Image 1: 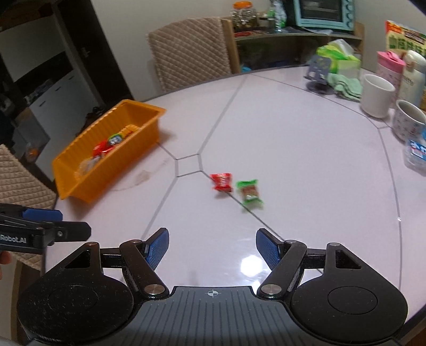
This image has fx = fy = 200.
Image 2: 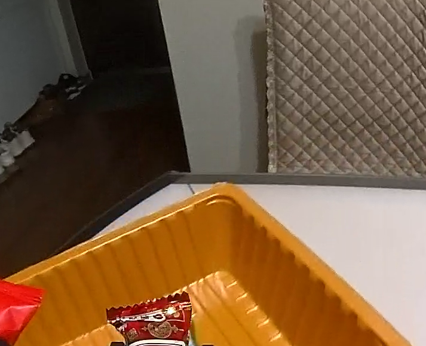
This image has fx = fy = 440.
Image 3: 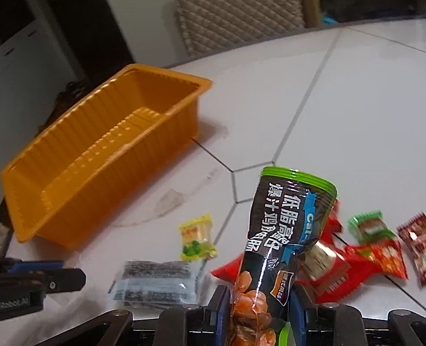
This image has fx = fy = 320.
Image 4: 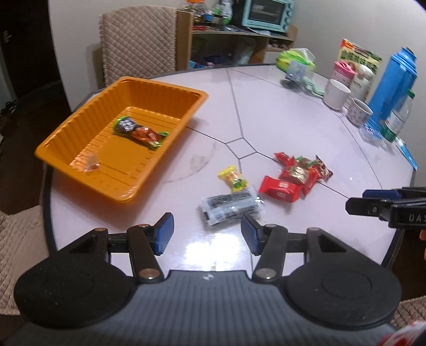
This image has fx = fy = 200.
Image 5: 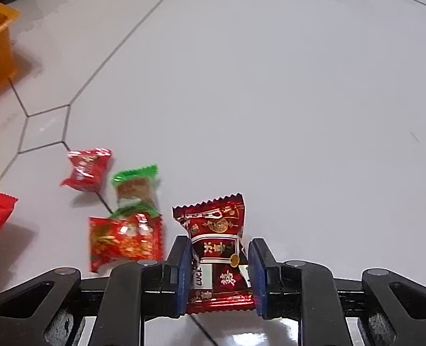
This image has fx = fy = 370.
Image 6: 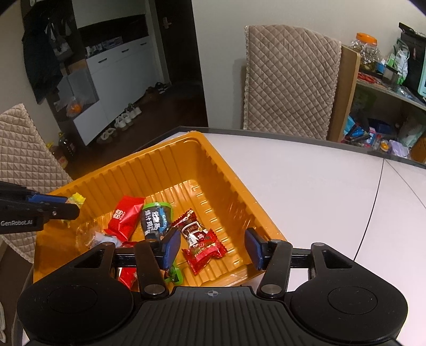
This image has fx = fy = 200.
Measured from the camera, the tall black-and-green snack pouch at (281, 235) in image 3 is 13.3 cm away.
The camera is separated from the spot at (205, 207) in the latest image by 26.8 cm.
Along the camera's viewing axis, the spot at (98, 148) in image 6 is 182.8 cm out.
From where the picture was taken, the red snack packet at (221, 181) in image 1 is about 29.3 cm away.
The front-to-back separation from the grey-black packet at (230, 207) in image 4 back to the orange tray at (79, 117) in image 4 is 4.1 cm.
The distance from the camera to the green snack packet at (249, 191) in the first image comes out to 27.5 cm.
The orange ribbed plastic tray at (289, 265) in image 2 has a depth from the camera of 29.9 cm.
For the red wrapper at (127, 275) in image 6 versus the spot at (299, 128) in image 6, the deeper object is the spot at (299, 128) in image 6.
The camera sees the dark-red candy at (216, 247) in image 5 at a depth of 14.1 cm.
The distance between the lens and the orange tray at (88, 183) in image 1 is 32.4 cm.
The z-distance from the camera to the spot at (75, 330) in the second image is 32.5 cm.
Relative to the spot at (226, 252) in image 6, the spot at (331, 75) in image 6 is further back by 44.3 cm.
